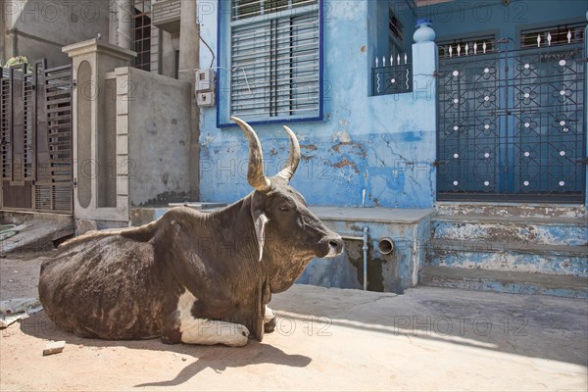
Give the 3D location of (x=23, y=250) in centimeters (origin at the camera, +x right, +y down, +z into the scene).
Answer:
(-477, 96, 810)

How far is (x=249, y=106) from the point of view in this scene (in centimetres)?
858

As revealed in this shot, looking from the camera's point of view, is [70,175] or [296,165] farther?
[70,175]

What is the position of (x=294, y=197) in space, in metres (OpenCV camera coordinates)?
(0.00, 0.01, 3.18)

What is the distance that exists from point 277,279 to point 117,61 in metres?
6.86

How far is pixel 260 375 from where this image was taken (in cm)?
274

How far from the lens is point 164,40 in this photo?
40.0 feet

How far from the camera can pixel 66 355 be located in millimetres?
3076

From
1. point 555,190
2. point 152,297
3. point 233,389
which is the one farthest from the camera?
point 555,190

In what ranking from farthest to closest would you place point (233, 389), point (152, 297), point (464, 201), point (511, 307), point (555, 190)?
1. point (555, 190)
2. point (464, 201)
3. point (511, 307)
4. point (152, 297)
5. point (233, 389)

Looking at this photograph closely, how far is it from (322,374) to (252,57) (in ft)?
22.6

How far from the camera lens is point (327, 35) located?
7758mm

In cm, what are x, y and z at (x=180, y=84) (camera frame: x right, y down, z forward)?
(-220, -216, 893)

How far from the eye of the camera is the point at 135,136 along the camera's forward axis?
7.96m

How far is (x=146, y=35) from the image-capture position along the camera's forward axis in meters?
13.2

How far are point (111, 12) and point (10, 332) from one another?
12332 millimetres

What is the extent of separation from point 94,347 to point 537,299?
4.16 metres

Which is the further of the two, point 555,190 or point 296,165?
point 555,190

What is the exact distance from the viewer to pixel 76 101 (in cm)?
843

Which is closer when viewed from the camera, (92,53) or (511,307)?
(511,307)

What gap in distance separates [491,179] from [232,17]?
5781 millimetres

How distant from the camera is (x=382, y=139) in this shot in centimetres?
723

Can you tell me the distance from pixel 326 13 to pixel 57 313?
6.28 m
